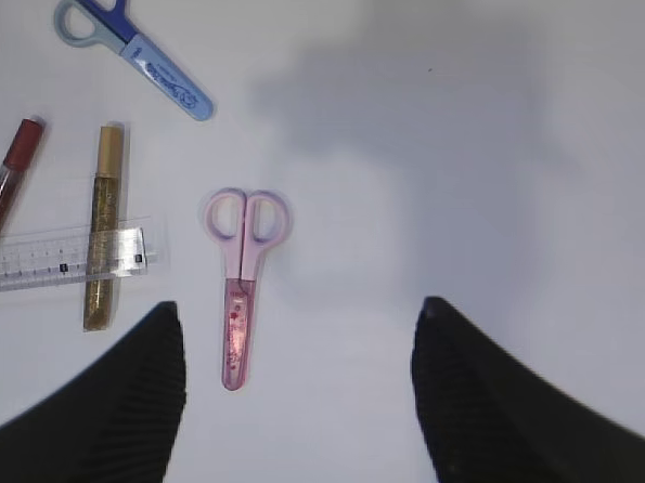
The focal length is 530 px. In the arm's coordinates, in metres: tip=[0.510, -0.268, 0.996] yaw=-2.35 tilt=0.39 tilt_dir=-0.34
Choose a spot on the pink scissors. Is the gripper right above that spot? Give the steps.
Pink scissors: at (244, 249)
Spot straight below the gripper: (347, 219)
Error right in the image ≈ -0.063 m
Error up in the image ≈ -0.019 m
Image right, in the arm's axes = (cos(yaw), sin(yaw)) = (cos(-2.35), sin(-2.35)) = (-0.703, -0.711)
Image up, in the arm's axes = (-sin(yaw), cos(yaw)) = (0.711, -0.703)
Move = error right × image right + error up × image up = -0.063 × (-0.703, -0.711) + (-0.019) × (0.711, -0.703) = (0.031, 0.058) m
Goal = tip + move = (0.510, -0.268) + (0.031, 0.058) = (0.541, -0.210) m
Distance to move = √(0.031² + 0.058²) = 0.066 m
Lined up (within 0.02 m)? 0.066 ≥ 0.02, so no
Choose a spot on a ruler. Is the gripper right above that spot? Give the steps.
Ruler: at (49, 258)
Spot straight below the gripper: (347, 219)
Error right in the image ≈ -0.191 m
Error up in the image ≈ -0.026 m
Image right, in the arm's axes = (cos(yaw), sin(yaw)) = (cos(-2.35), sin(-2.35)) = (-0.703, -0.711)
Image up, in the arm's axes = (-sin(yaw), cos(yaw)) = (0.711, -0.703)
Move = error right × image right + error up × image up = -0.191 × (-0.703, -0.711) + (-0.026) × (0.711, -0.703) = (0.116, 0.154) m
Goal = tip + move = (0.510, -0.268) + (0.116, 0.154) = (0.626, -0.114) m
Distance to move = √(0.116² + 0.154²) = 0.193 m
Lined up (within 0.02 m)? 0.193 ≥ 0.02, so no
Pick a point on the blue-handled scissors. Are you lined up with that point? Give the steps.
Blue-handled scissors: at (114, 30)
Spot straight below the gripper: (347, 219)
Error right in the image ≈ -0.148 m
Error up in the image ≈ 0.119 m
Image right, in the arm's axes = (cos(yaw), sin(yaw)) = (cos(-2.35), sin(-2.35)) = (-0.703, -0.711)
Image up, in the arm's axes = (-sin(yaw), cos(yaw)) = (0.711, -0.703)
Move = error right × image right + error up × image up = -0.148 × (-0.703, -0.711) + 0.119 × (0.711, -0.703) = (0.189, 0.022) m
Goal = tip + move = (0.510, -0.268) + (0.189, 0.022) = (0.699, -0.246) m
Distance to move = √(0.189² + 0.022²) = 0.190 m
Lined up (within 0.02 m)? 0.190 ≥ 0.02, so no
